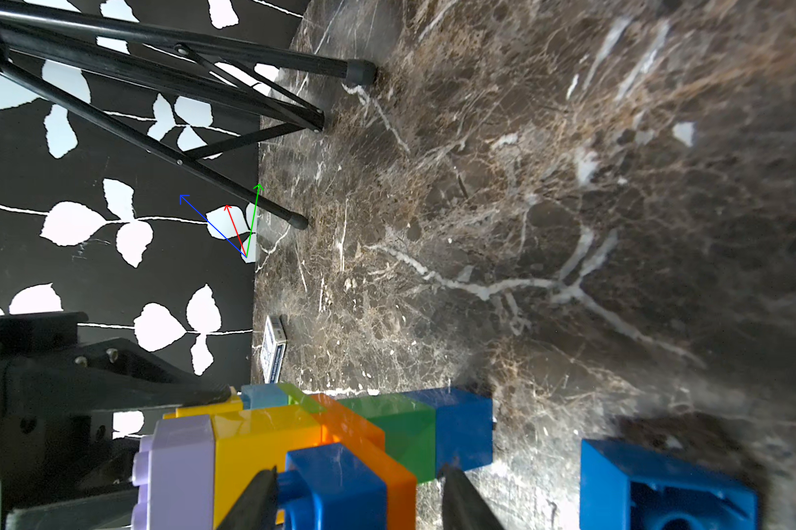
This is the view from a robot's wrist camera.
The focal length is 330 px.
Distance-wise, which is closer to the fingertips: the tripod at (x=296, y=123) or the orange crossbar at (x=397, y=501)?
the orange crossbar
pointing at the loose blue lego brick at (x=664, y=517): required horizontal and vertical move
9.0 centimeters to the right, 1.0 centimeters down
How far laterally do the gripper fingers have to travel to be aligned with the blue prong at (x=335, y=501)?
0.5 centimeters to the left
